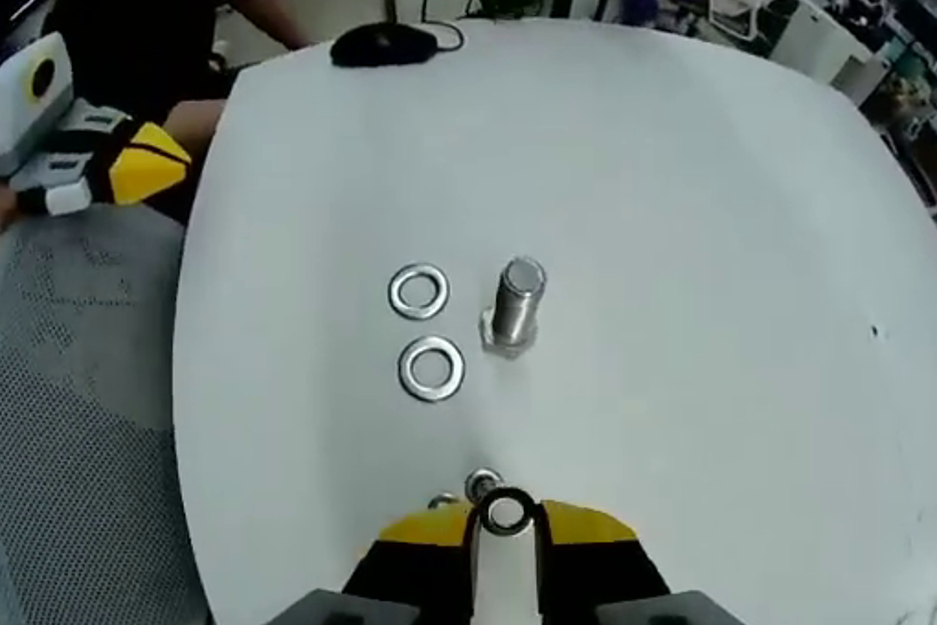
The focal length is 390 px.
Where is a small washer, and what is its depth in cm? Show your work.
Pixel: (423, 271)
Edge pixels: (390, 291), (447, 291)
Size in pixels = 447 - 390 = 57 px
Actual size ≈ 3.4 cm
Depth = focal length · actual size / size in pixels = 390 · 3.4 / 57 = 23.3 cm
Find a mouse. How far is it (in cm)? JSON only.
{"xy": [383, 43], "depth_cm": 29.6}
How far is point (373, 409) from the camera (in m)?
0.201
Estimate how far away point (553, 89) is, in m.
0.312
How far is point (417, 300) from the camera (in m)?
0.225
